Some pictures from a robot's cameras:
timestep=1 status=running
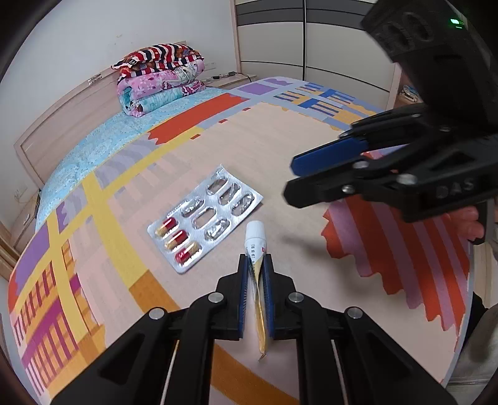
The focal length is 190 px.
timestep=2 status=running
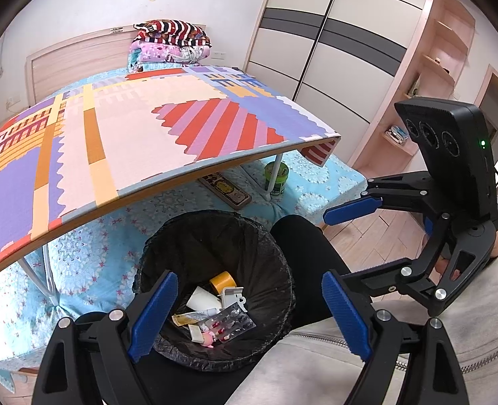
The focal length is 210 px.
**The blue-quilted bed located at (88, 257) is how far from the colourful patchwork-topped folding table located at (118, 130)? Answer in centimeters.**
The Euclidean distance from the colourful patchwork-topped folding table located at (118, 130) to the blue-quilted bed located at (88, 257) measures 30.2 centimeters.

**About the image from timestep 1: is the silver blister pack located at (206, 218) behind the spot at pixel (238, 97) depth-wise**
No

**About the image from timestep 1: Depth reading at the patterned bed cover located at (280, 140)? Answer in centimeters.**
Measured from the camera, the patterned bed cover located at (280, 140) is 21.9 centimeters away.

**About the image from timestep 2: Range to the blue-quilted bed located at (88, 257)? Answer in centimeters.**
The camera's distance to the blue-quilted bed located at (88, 257) comes out to 35.1 centimeters.

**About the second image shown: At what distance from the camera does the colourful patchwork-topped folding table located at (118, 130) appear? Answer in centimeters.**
The camera is separated from the colourful patchwork-topped folding table located at (118, 130) by 25.8 centimeters.

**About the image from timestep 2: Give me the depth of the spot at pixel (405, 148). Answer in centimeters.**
In camera coordinates, the spot at pixel (405, 148) has a depth of 148.7 centimeters.

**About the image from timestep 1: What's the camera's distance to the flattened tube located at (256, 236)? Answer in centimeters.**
From where the picture was taken, the flattened tube located at (256, 236) is about 12.9 centimeters away.

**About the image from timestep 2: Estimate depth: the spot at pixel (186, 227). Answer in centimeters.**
Measured from the camera, the spot at pixel (186, 227) is 31.5 centimeters away.

